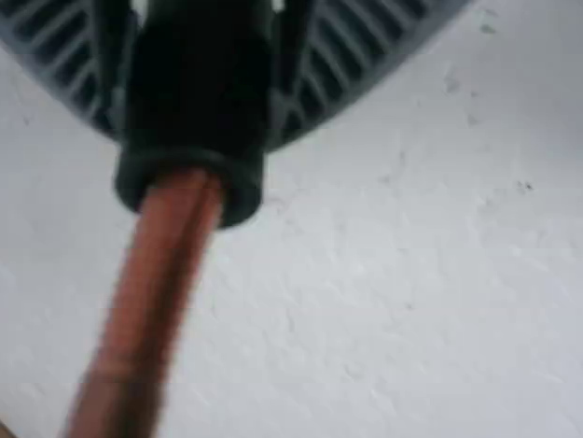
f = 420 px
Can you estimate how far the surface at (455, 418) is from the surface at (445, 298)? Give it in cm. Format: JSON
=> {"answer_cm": 6.2}
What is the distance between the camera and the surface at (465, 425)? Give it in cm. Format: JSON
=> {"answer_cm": 21.8}
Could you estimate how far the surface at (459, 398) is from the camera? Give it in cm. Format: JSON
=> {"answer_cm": 22.2}
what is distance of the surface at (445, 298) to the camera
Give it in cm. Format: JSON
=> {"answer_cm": 23.3}
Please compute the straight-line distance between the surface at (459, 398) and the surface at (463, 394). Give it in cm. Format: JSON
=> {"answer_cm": 0.3}
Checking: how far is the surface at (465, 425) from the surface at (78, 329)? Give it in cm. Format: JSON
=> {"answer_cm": 21.8}
